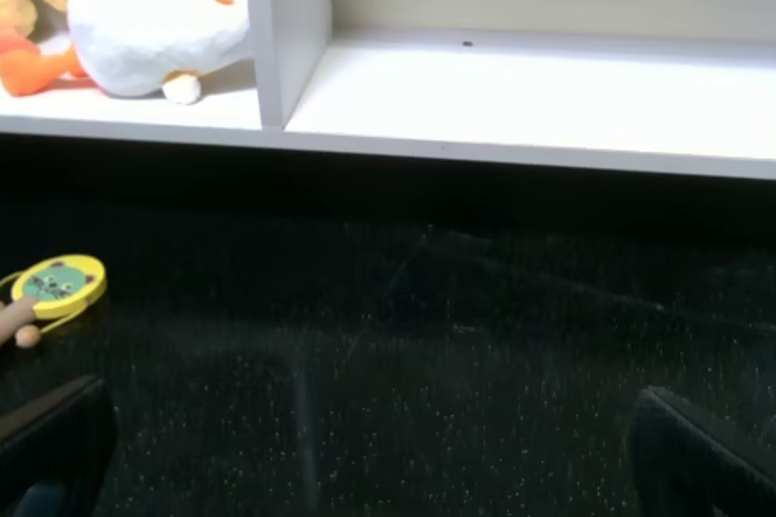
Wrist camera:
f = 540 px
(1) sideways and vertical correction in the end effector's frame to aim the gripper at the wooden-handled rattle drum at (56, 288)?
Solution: left 189 millimeters, down 109 millimeters
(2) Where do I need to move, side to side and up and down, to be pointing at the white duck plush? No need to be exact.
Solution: left 126 millimeters, up 23 millimeters
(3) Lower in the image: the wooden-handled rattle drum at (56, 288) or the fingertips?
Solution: the fingertips
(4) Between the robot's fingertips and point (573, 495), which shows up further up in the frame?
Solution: the robot's fingertips
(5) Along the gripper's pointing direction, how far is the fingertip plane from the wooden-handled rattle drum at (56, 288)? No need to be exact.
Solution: about 184 millimeters
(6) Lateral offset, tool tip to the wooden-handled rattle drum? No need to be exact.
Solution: left 189 millimeters
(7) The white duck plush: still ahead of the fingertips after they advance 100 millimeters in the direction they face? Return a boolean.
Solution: true
